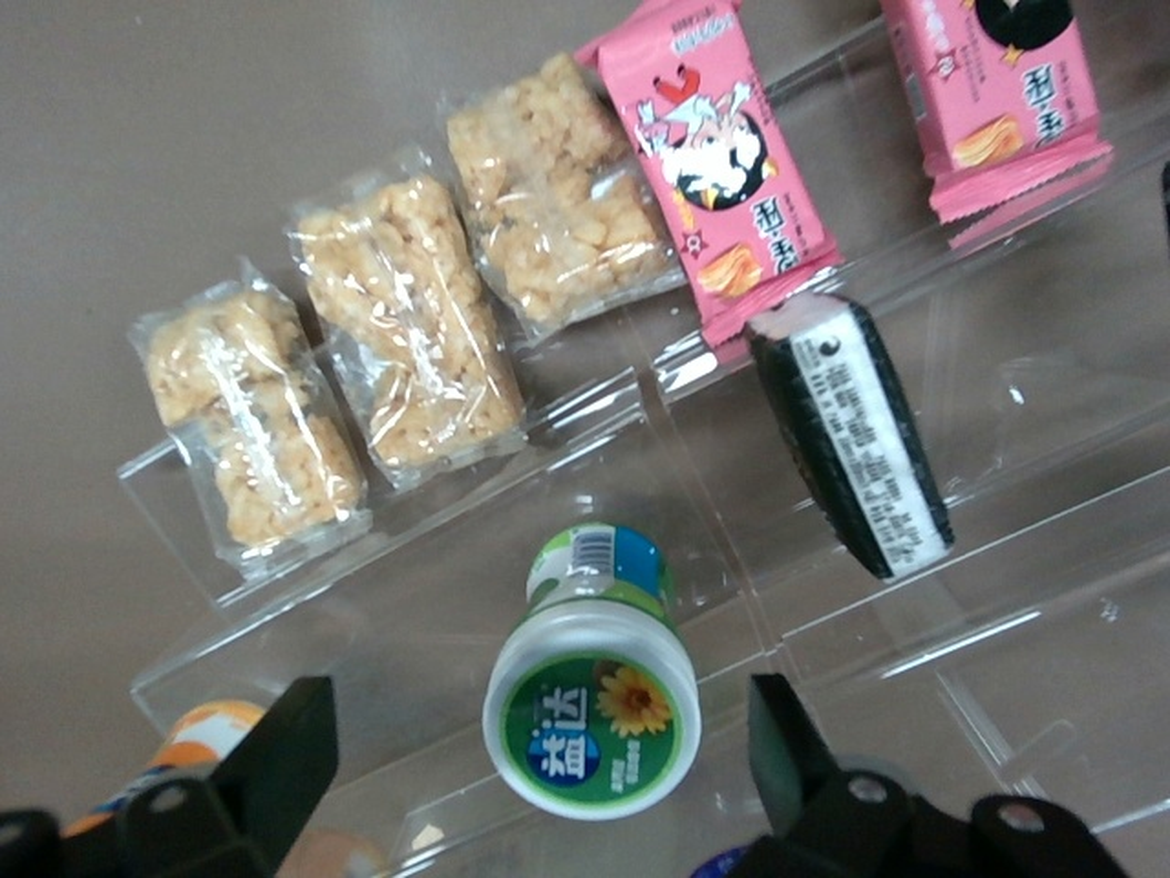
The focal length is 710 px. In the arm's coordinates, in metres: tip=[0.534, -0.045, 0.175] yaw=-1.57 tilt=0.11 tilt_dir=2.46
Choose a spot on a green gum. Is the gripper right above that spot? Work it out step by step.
Green gum: pixel (593, 701)
Going straight down, the gripper lands at: (560, 635)
Error right in the picture: about 0.008 m
Error up in the picture: about -0.016 m
Picture right, in the arm's axes = (cos(yaw), sin(yaw)) = (cos(-1.57), sin(-1.57)) = (0.001, -1.000)
Picture up, in the arm's axes = (-sin(yaw), cos(yaw)) = (1.000, 0.001)
Move = error right * picture right + error up * picture up = 0.008 * (0.001, -1.000) + (-0.016) * (1.000, 0.001) = (-0.016, -0.008) m
New position = tip + move = (0.534, -0.045) + (-0.016, -0.008) = (0.518, -0.053) m
Distance to move = sqrt((-0.016)^2 + (-0.008)^2) = 0.018 m
Lined up (within 0.02 m)? 0.018 < 0.02, so yes
